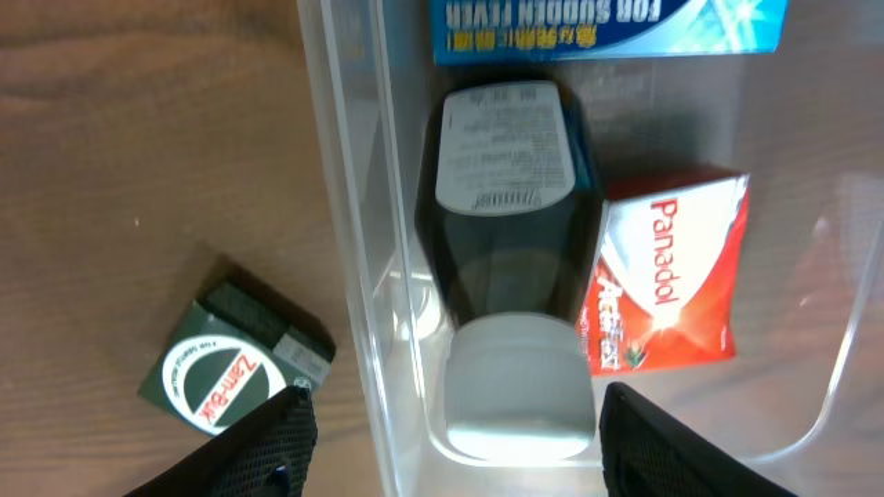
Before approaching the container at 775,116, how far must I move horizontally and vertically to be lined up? right 0.123 meters; up 0.044 meters
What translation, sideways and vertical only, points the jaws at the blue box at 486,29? right 0.013 meters; up 0.072 meters
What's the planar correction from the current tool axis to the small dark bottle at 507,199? right 0.016 meters; up 0.035 meters
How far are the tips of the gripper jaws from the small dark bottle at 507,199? 0.051 meters
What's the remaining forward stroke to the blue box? 0.074 meters
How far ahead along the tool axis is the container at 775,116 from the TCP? 0.099 meters
